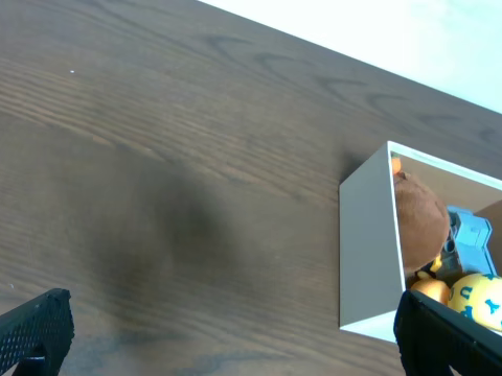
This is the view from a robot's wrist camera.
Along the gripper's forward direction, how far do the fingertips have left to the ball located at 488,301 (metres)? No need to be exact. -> 0.16 m
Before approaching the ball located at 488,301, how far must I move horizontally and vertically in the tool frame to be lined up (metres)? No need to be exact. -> Right: 0.24 m; down: 0.15 m
